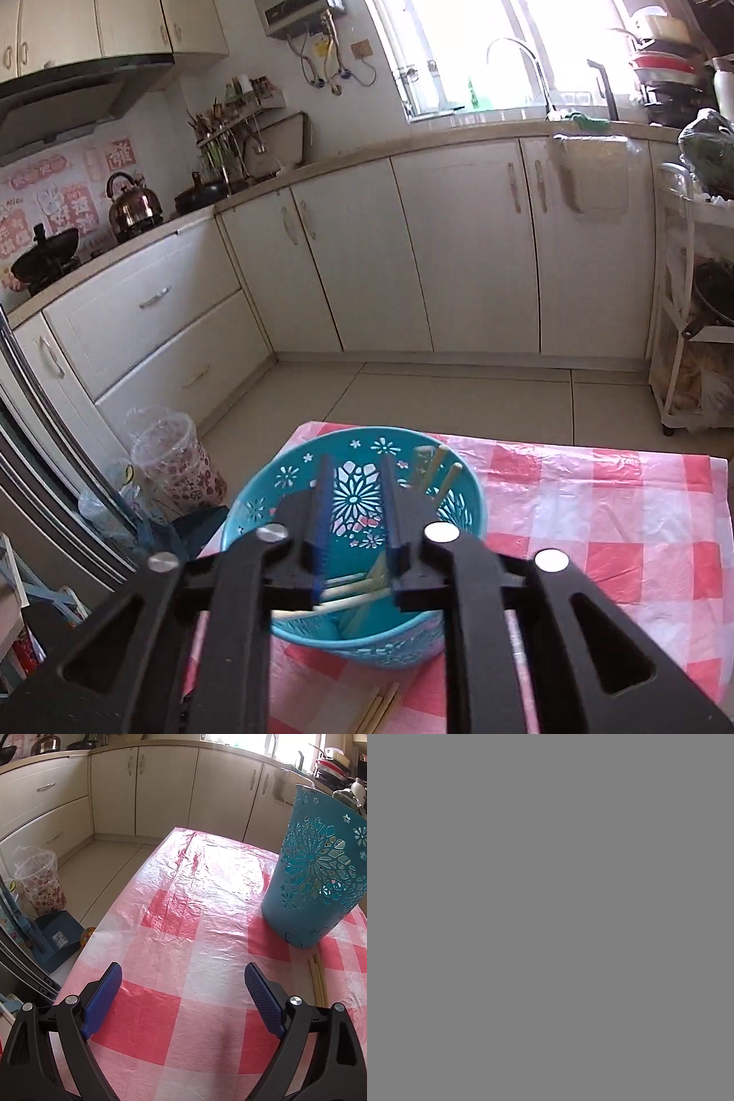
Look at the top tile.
**Question:** Where along the depth axis is the table at (617, 512), counting from the camera? Tell me briefly.
**Answer:** Depth: 245 mm.

**Question:** Where along the depth axis is the surface at (192, 239), counting from the camera? Tell me briefly.
**Answer:** Depth: 1158 mm.

**Question:** Where along the depth axis is the surface at (393, 199), counting from the camera? Tell me briefly.
**Answer:** Depth: 970 mm.

**Question:** Where along the depth axis is the surface at (318, 539), counting from the camera? Tell me briefly.
**Answer:** Depth: 77 mm.

